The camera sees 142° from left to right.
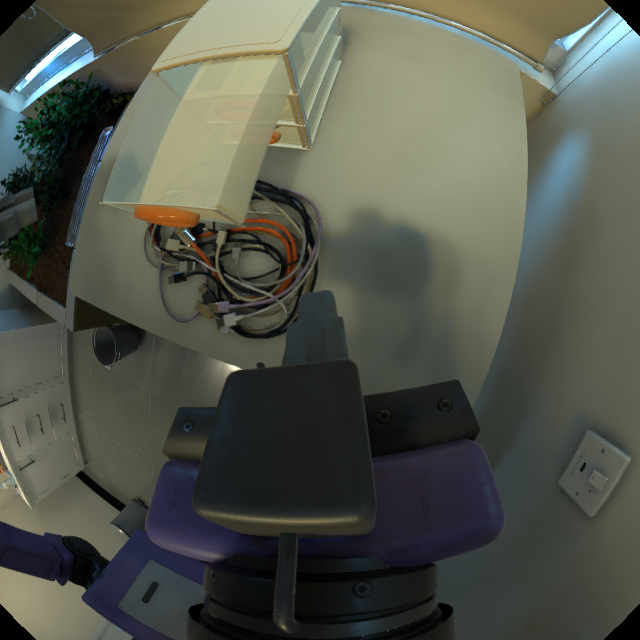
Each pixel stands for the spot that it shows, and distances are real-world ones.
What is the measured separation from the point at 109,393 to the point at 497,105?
2.149 m

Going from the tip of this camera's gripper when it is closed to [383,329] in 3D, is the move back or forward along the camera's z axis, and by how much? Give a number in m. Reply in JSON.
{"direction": "forward", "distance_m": 0.169}

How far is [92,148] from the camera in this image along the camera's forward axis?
0.630 meters

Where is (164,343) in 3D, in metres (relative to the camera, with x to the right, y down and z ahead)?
(-0.805, 0.122, 1.164)

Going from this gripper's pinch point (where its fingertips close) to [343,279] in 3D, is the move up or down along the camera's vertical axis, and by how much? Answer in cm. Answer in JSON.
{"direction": "up", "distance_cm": 4.6}

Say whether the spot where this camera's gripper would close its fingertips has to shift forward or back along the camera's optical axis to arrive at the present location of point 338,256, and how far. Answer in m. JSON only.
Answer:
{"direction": "forward", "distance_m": 0.162}

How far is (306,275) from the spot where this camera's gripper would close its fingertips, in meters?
0.165

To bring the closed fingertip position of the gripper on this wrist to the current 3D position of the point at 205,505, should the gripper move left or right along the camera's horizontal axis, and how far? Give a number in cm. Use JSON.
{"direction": "left", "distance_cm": 1.9}

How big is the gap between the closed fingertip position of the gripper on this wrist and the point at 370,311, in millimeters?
179

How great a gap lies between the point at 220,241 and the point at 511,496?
1.981ft

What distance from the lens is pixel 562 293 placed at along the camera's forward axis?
31.0cm

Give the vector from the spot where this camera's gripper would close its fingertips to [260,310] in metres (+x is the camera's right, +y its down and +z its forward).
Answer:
(-0.076, -0.007, 0.167)

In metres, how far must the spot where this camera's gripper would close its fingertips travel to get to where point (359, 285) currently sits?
0.176

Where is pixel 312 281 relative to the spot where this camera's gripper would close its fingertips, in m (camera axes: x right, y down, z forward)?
(-0.009, -0.043, 0.165)

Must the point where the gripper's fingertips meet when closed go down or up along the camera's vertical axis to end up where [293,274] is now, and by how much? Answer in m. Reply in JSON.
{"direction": "up", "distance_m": 0.050}

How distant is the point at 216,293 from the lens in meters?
0.334

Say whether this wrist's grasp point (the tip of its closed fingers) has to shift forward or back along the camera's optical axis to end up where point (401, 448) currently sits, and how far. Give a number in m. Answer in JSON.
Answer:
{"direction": "back", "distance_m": 0.102}

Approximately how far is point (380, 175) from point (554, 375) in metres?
0.418

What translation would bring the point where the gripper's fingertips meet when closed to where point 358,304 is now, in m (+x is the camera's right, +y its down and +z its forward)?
(0.049, -0.014, 0.167)

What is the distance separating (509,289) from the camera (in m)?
0.305
